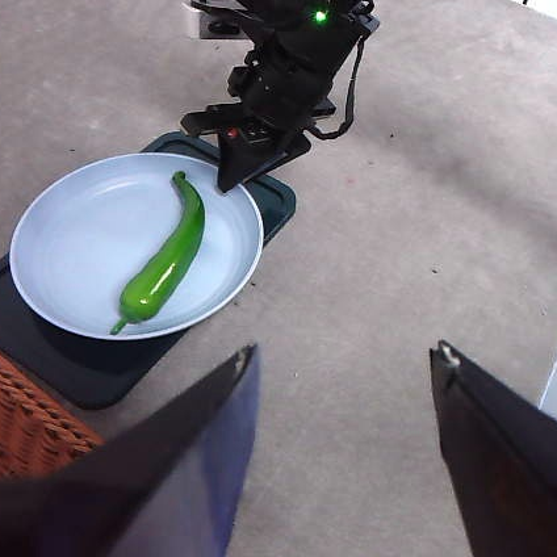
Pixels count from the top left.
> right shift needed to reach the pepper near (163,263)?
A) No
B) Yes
A) No
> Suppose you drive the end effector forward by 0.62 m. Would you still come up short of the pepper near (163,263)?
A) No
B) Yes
A) No
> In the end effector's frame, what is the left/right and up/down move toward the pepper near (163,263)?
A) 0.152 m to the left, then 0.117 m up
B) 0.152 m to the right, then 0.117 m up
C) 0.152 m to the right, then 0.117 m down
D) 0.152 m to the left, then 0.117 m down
D) 0.152 m to the left, then 0.117 m down
